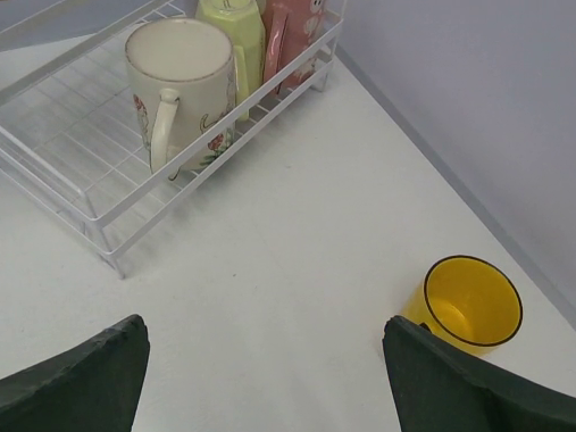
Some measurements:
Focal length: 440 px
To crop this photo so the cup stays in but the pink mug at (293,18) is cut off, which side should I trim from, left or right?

Right

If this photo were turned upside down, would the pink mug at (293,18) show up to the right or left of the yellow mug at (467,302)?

Right

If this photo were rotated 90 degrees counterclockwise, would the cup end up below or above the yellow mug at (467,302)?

Below

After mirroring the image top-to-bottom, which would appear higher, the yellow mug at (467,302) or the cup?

The yellow mug

